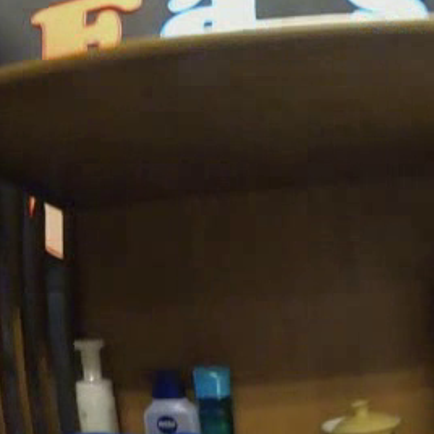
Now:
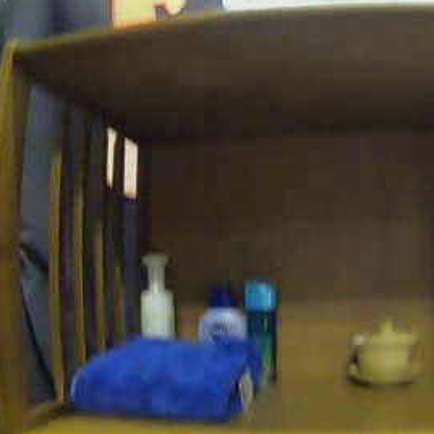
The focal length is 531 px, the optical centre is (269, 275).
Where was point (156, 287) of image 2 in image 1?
[91, 376]
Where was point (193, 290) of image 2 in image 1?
[135, 378]
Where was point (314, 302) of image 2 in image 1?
[275, 384]
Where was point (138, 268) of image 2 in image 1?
[69, 355]
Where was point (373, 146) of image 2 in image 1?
[330, 197]
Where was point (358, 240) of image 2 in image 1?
[319, 306]
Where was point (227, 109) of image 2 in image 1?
[160, 162]
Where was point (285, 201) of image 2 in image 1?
[234, 265]
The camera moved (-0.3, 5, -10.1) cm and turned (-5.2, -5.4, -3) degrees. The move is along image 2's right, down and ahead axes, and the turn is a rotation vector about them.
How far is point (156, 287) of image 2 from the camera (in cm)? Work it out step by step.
In image 1: (91, 376)
Lens distortion: too large to triangulate
Estimated depth ≈ 75.2 cm
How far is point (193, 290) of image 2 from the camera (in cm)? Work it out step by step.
In image 1: (135, 378)
Lens distortion: too large to triangulate
Estimated depth ≈ 83.4 cm
